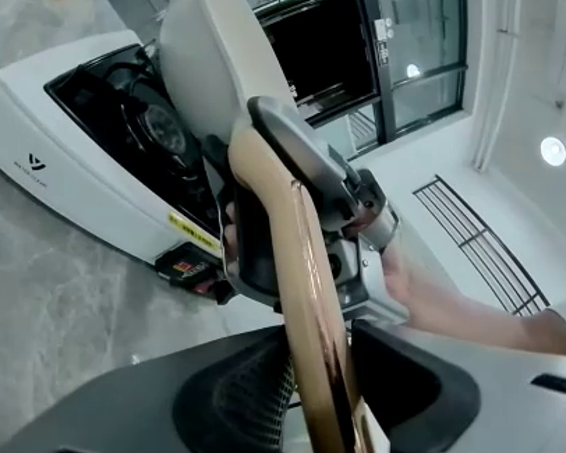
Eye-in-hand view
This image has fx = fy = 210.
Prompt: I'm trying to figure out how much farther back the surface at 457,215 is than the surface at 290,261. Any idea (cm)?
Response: 257 cm behind.

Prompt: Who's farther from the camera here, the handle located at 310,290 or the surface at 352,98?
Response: The more distant is the surface at 352,98.

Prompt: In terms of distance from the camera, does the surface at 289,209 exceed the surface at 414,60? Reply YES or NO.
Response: NO

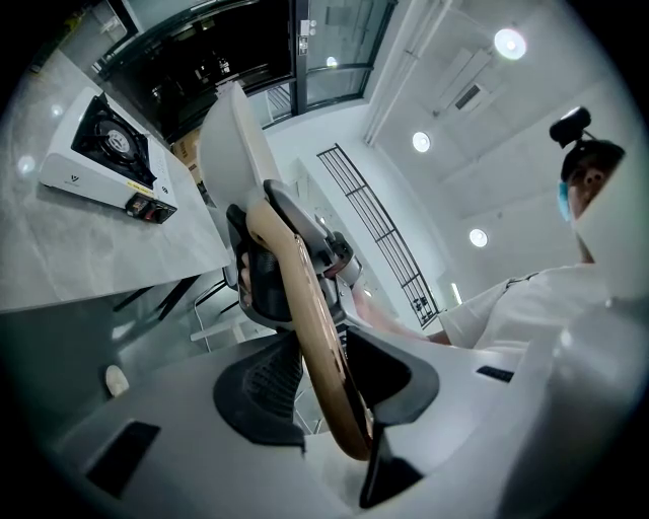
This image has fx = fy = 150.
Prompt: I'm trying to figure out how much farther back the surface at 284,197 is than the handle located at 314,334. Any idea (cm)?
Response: 4 cm behind.

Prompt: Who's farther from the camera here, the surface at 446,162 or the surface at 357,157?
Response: The more distant is the surface at 357,157.

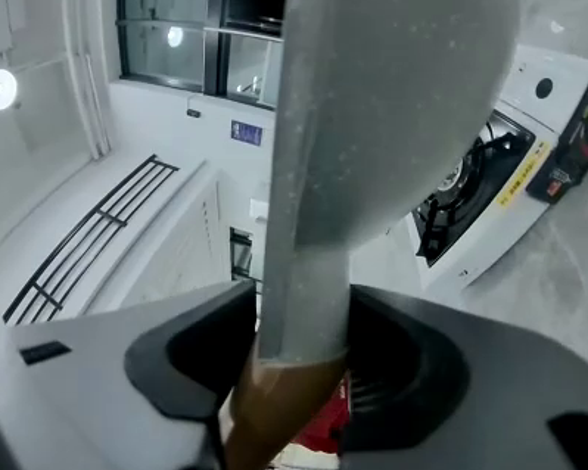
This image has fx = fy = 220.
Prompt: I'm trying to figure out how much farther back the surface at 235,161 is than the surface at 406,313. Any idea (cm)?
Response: 298 cm behind.

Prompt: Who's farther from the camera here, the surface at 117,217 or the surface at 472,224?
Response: The more distant is the surface at 117,217.

